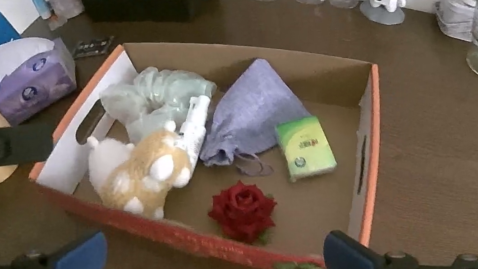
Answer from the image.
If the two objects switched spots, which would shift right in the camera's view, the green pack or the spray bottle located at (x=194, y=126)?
The spray bottle

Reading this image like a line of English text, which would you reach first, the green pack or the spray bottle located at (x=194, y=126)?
The spray bottle

